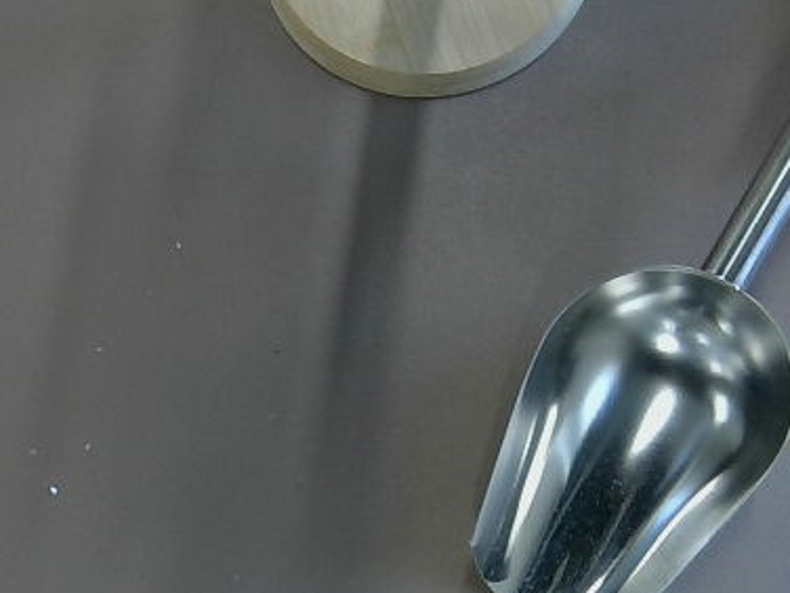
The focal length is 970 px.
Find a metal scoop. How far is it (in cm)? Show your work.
Position in the image: (654, 409)
Edges: (621, 278), (788, 429)
Size in pixels = √((788 - 621)² + (429 - 278)²) = 225 px
Real size ≈ 8.3 cm
Depth = focal length × real size / size in pixels = 970 × 8.3 / 225 = 35.8 cm
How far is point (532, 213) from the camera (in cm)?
42.1
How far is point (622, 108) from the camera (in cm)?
42.4
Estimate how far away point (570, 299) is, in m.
0.415
